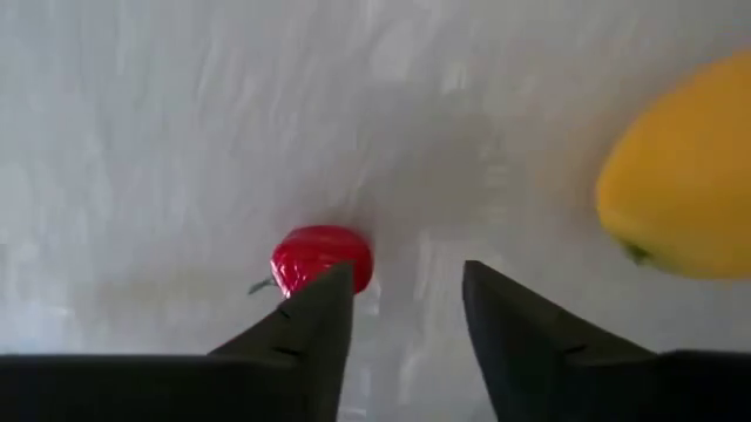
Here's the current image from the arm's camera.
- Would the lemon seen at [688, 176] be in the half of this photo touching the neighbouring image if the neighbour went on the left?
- no
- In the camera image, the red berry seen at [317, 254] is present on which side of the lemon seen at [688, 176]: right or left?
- left
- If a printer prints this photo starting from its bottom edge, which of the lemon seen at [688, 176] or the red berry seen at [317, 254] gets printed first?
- the red berry
